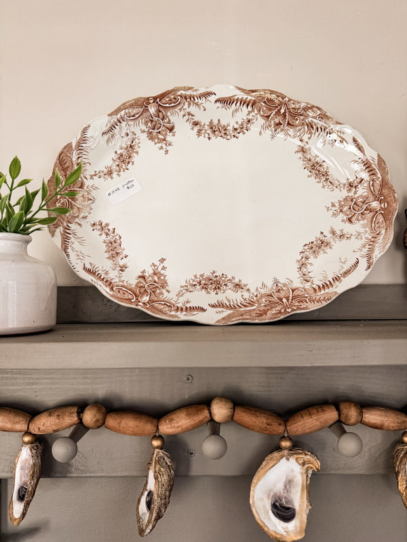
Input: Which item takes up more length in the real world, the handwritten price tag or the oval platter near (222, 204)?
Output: the oval platter
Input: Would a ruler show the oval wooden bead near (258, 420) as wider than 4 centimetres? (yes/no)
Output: no
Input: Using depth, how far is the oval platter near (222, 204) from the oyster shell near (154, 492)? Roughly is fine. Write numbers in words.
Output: thirty-two centimetres
